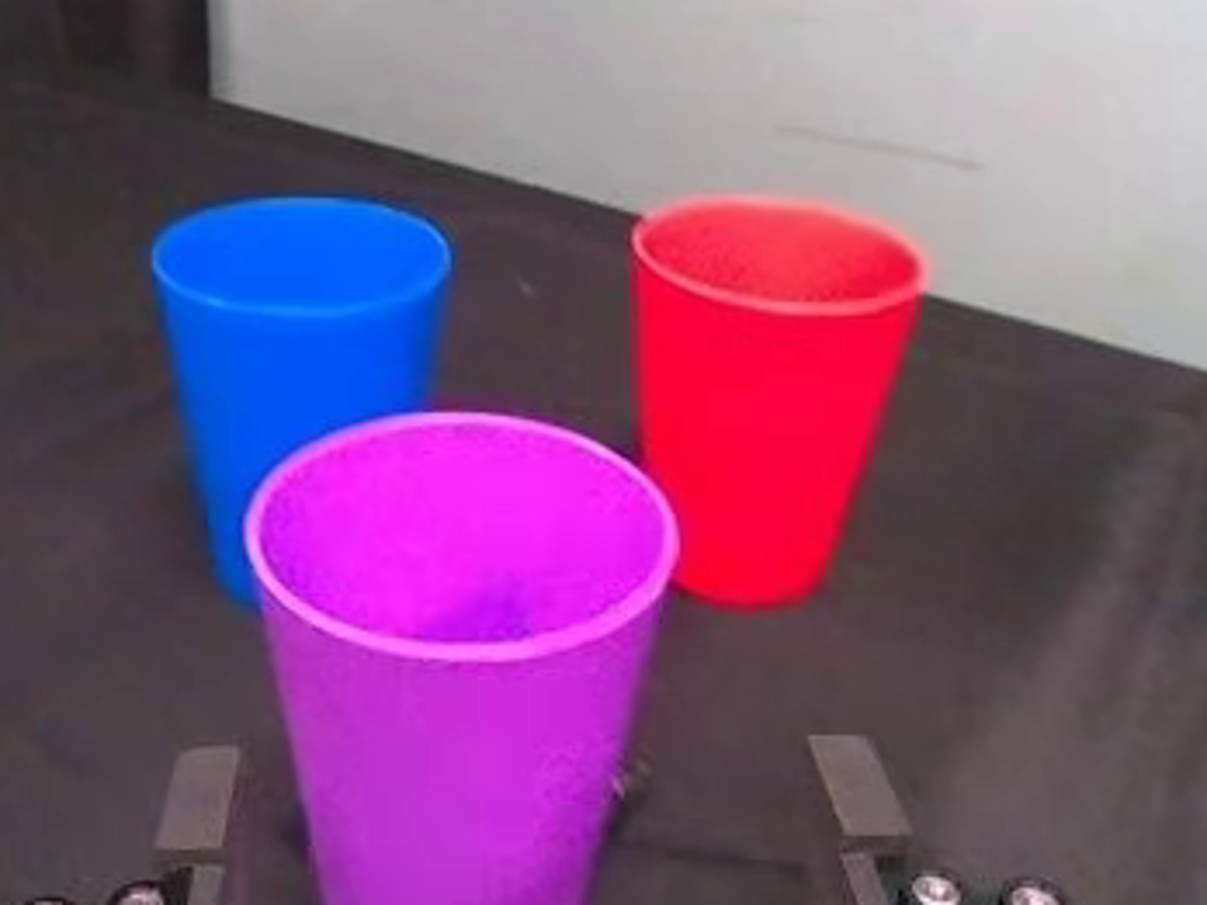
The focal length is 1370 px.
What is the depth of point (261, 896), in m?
0.24
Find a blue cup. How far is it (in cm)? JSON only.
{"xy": [251, 275], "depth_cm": 32.3}
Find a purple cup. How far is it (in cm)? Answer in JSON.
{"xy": [459, 563], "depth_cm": 24.3}
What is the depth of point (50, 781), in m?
0.26
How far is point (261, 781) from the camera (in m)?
0.27
